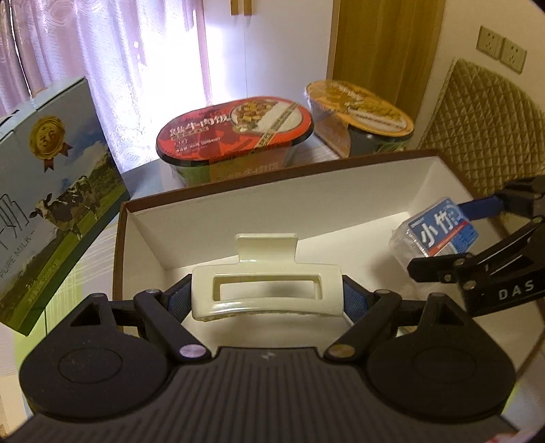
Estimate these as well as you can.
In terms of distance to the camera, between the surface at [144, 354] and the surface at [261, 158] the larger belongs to the surface at [261, 158].
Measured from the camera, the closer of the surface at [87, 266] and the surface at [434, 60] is the surface at [87, 266].
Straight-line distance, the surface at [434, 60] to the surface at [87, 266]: 1048 mm.
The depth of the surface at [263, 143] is 281 mm.
